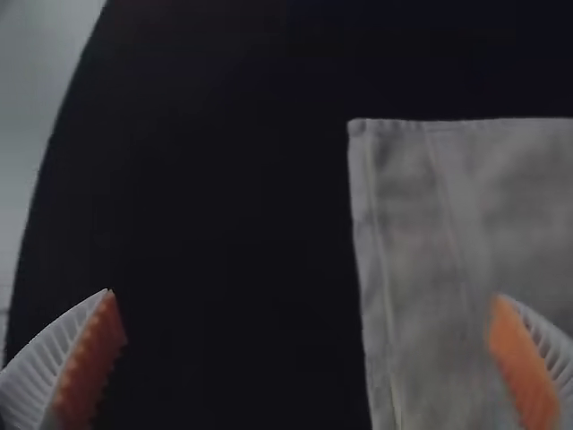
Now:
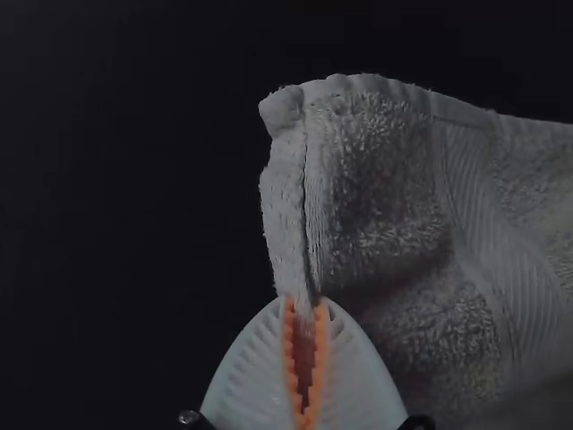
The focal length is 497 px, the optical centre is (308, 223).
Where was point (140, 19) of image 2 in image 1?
[297, 94]
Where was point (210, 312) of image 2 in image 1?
[338, 319]
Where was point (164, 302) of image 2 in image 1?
[304, 308]
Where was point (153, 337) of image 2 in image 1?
[292, 331]
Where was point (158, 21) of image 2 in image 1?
[313, 99]
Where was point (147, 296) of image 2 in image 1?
[292, 302]
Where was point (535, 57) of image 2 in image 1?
out of view
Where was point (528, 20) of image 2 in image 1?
out of view
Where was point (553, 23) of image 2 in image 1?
out of view
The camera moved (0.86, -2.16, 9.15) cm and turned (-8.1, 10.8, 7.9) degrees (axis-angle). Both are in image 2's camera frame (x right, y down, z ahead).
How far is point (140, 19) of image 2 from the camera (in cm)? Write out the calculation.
Same point in image 1: (297, 94)
Lens distortion: too large to triangulate
Estimated depth ≈ 27.3 cm
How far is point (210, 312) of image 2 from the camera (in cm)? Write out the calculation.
Same point in image 1: (338, 319)
Lens distortion: small
Without the rotation = (338, 319) rotated by (8.1, -10.8, -7.9) degrees = (252, 249)
Disparity in y = 249 - 312 = -63 px
Pixels from centre = 249 - 223 = 26 px
Depth = (focal length * move down - pixels from centre * move ahead) / disparity = (497 * (-2.16) - 26 * 9.15) / (-63) = (-1073.52 - 237.9) / (-63) = -1311.42 / (-63) = 20.8 cm
